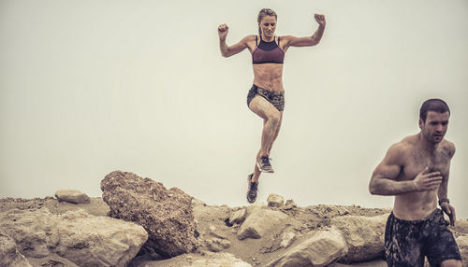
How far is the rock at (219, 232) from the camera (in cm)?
991.8
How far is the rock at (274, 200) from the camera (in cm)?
1085.2
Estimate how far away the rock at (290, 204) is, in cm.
1073.8
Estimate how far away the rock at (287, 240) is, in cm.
943.8
